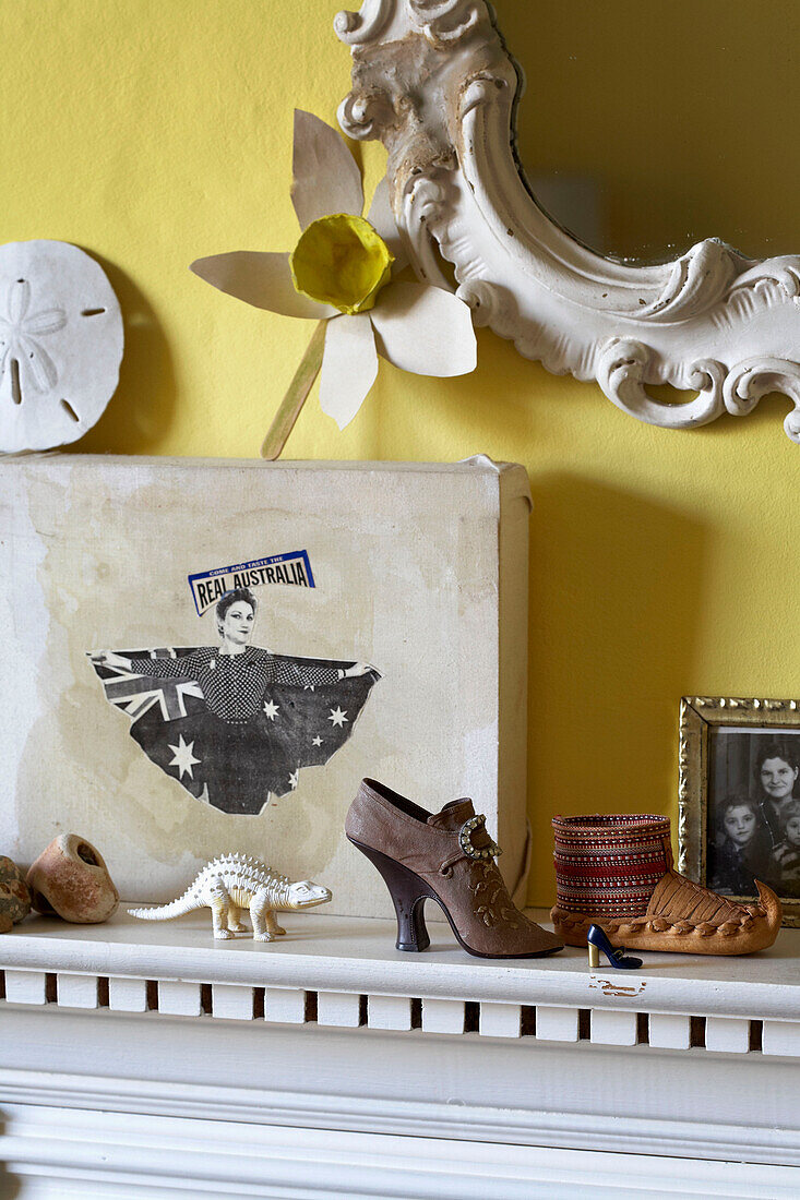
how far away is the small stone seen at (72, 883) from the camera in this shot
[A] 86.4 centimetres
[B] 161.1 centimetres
A

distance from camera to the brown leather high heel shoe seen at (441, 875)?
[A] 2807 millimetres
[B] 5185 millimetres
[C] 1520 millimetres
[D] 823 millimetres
D

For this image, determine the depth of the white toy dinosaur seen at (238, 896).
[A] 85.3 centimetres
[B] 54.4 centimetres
A

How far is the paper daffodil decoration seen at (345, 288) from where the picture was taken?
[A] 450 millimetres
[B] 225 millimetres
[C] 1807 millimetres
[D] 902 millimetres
D

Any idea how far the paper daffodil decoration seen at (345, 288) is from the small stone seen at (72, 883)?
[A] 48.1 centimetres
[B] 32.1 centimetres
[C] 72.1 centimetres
B

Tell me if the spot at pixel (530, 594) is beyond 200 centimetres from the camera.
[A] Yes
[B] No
B

